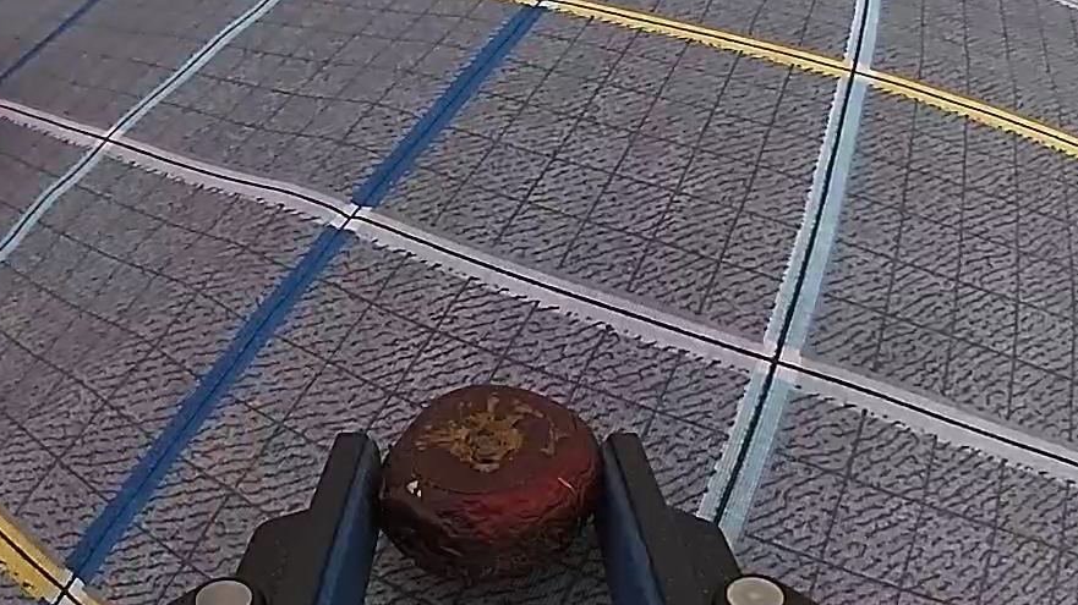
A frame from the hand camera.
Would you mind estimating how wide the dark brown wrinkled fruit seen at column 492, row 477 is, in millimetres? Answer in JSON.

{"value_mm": 29}

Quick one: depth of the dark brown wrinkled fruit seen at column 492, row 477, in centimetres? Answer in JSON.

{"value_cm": 10.2}

